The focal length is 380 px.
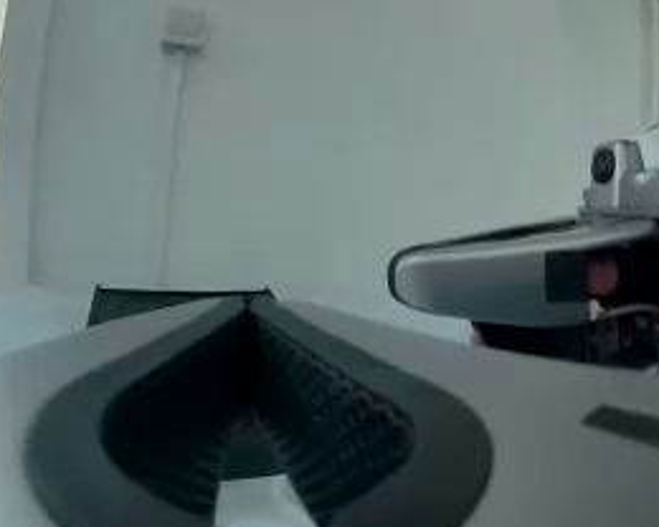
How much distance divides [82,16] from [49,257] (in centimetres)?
52.8

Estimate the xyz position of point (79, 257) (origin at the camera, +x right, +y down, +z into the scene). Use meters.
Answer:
(-0.525, 0.019, 0.732)

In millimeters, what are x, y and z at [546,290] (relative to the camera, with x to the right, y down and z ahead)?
(85, 14, 155)

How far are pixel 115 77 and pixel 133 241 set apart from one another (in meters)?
0.359

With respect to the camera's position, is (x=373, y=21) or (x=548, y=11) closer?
(x=373, y=21)

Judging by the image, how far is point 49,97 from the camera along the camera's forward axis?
0.575 m

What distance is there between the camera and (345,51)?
801mm

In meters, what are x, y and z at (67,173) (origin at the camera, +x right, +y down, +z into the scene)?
(-0.530, -0.152, 0.653)

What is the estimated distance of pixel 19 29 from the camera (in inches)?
18.82

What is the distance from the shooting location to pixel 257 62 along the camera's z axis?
2.384 feet

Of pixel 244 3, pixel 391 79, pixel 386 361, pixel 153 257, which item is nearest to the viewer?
pixel 386 361

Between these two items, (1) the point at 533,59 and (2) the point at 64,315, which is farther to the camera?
(1) the point at 533,59

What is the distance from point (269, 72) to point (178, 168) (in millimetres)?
294

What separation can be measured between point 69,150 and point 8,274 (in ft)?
1.008

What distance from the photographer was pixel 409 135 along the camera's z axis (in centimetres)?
95.4

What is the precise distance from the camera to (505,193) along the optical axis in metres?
1.182

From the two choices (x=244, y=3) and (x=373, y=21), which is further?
(x=373, y=21)

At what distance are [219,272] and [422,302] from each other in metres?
0.760

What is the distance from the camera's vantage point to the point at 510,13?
97.5 centimetres

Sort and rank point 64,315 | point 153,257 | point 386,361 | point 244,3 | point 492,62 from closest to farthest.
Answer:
1. point 386,361
2. point 64,315
3. point 244,3
4. point 153,257
5. point 492,62

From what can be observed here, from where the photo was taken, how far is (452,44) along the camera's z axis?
0.918m

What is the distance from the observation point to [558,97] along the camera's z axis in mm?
1172

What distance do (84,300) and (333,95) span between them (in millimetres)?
677
